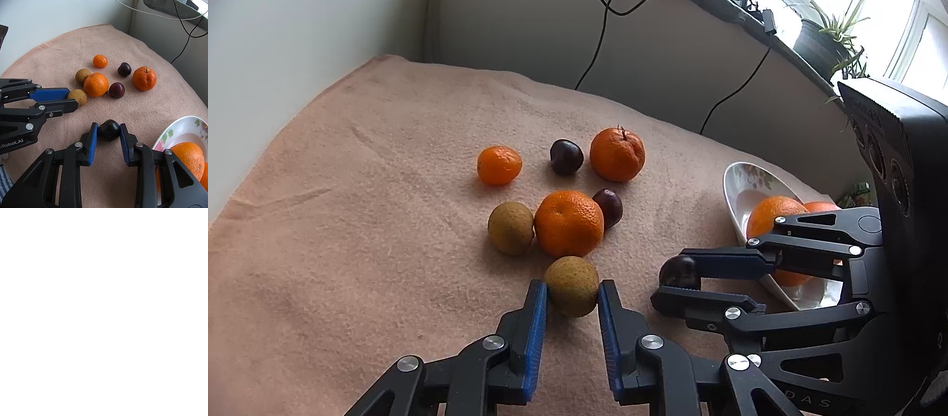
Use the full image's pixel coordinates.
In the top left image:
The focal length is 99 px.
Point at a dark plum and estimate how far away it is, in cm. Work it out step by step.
Location: (108, 132)
Edges: (102, 123), (115, 139)
Size in the image = √((115 − 102)² + (139 − 123)²) = 21 px
Actual size ≈ 2.5 cm
Distance = focal length × actual size / size in the image = 99 × 2.5 / 21 = 11.8 cm
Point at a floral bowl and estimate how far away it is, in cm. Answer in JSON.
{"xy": [186, 127], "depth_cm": 11.1}
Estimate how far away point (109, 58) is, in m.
0.195
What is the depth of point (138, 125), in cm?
13.4
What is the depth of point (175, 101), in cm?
15.5
